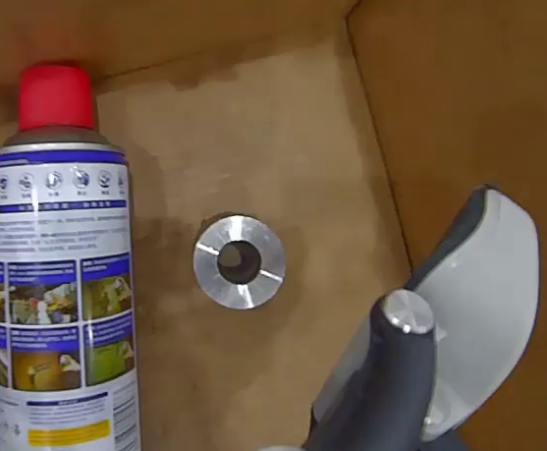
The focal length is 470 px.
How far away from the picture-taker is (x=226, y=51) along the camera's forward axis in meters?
0.239

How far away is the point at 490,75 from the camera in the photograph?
159mm

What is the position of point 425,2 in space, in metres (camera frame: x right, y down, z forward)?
(0.056, -0.082, 0.180)

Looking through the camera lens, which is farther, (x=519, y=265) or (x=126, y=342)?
(x=126, y=342)

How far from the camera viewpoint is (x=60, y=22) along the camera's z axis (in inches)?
5.91

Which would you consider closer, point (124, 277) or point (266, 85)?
point (124, 277)

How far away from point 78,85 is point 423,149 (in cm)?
15.3

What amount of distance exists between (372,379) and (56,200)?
0.137 meters

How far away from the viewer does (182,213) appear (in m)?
0.240

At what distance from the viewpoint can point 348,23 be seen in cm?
24.6

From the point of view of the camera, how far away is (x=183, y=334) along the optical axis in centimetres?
24.2

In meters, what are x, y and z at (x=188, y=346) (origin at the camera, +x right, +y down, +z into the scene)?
(-0.046, 0.063, 0.243)

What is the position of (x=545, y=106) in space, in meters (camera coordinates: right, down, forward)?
(0.074, -0.033, 0.142)

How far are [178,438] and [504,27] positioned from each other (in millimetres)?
227

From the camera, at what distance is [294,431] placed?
254 mm

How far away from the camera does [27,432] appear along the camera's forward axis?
0.170 m

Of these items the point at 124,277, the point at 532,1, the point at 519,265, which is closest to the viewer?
the point at 519,265

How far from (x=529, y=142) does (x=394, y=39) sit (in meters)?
0.083

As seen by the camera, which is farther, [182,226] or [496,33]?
[182,226]

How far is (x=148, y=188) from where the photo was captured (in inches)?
9.31

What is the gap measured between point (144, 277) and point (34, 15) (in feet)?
0.460

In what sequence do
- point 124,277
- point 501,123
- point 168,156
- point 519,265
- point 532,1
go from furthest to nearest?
point 168,156
point 124,277
point 501,123
point 532,1
point 519,265

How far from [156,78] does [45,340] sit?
13.9 centimetres
